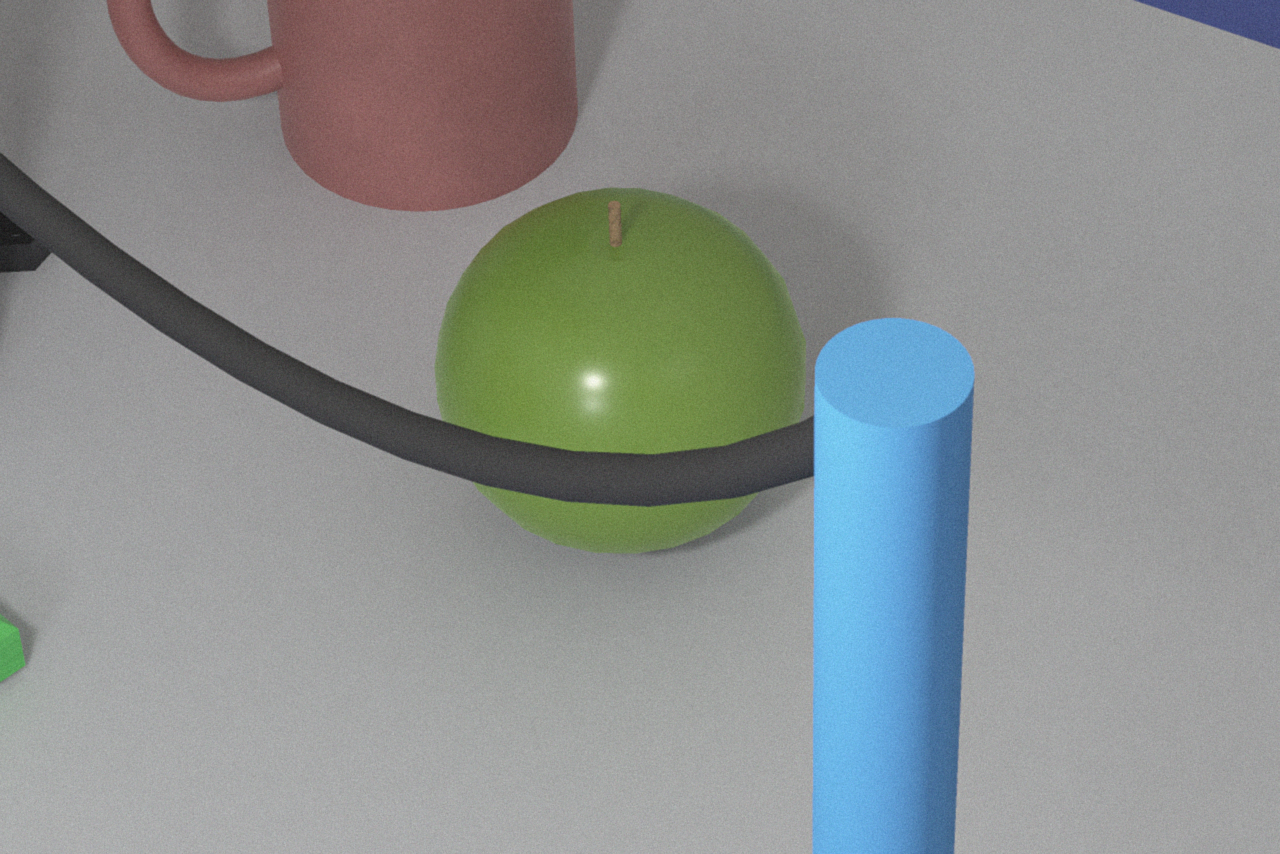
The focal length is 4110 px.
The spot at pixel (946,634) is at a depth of 46.9cm.
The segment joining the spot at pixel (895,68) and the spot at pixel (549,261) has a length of 17.7cm.
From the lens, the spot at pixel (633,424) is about 81.9cm away.
